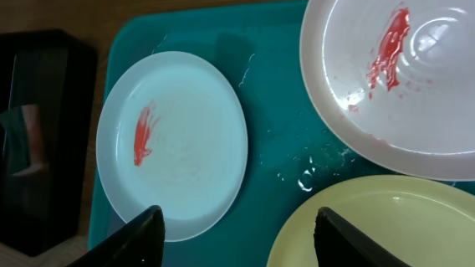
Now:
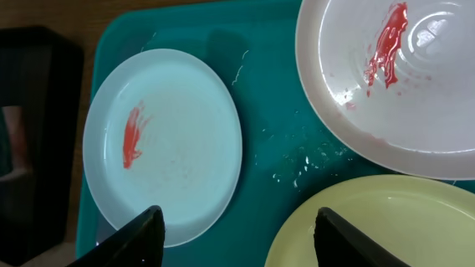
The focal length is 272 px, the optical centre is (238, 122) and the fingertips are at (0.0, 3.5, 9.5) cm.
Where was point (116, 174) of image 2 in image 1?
[127, 171]
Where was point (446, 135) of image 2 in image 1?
[445, 137]
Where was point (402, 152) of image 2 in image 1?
[403, 153]
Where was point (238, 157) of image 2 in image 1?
[243, 156]
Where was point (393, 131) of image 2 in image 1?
[394, 133]
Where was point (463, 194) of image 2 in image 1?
[463, 195]
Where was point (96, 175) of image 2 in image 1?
[108, 171]
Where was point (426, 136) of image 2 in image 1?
[427, 138]
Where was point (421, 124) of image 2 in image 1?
[421, 126]
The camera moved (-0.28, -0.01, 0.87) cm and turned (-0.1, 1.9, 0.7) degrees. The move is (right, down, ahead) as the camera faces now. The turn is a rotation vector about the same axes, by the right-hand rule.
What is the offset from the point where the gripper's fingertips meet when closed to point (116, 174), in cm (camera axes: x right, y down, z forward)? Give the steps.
Same point in image 1: (127, 171)
Lens distortion: small
Without the rotation = (127, 171) rotated by (0.1, -1.9, -0.7) degrees = (117, 173)
Disparity in x = 117 − 116 = 1 px, too small to triangulate
Depth ≈ 29.4 cm
Right of the camera = (x − centre x) × depth / focal length = (116 − 238) × 29.4 / 272 = -13.2 cm
Down from the camera = (y − centre y) × depth / focal length = (174 − 122) × 29.4 / 272 = 5.6 cm
Offset = (right, down, depth) − fingertips = (-13.2, 5.6, 29.4) − (0.0, 3.5, 9.5) = (-13.2, 2.1, 19.9) cm
Between the fingers? no
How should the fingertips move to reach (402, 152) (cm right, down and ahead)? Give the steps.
Same point in image 1: (403, 153)
Lens distortion: small
Without the rotation = (403, 153) rotated by (0.1, -1.9, -0.7) degrees = (391, 150)
Disparity in x = 391 − 402 = -11 px
Pixels from centre = 391 − 238 = 153 px
Depth = (focal length × move right − pixels from centre × move ahead) / disparity = (272 × (-0.28) − 153 × 0.87) / (-11) = (-76.16 − 133.11) / (-11) = -209.27 / (-11) = 19.0 cm
Right of the camera = (x − centre x) × depth / focal length = (402 − 238) × 19.0 / 272 = 11.5 cm
Down from the camera = (y − centre y) × depth / focal length = (152 − 122) × 19.0 / 272 = 2.1 cm
Offset = (right, down, depth) − fingertips = (11.5, 2.1, 19.0) − (0.0, 3.5, 9.5) = (11.5, -1.4, 9.5) cm
Between the fingers? no
